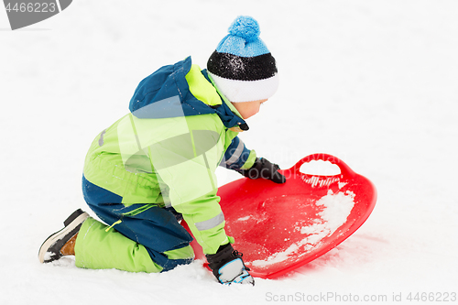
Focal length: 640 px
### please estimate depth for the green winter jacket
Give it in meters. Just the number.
1.75

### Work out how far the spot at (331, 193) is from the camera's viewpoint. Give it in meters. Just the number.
2.27

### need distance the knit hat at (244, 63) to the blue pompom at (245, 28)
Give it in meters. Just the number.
0.10

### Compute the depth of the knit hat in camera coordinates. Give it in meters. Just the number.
1.80

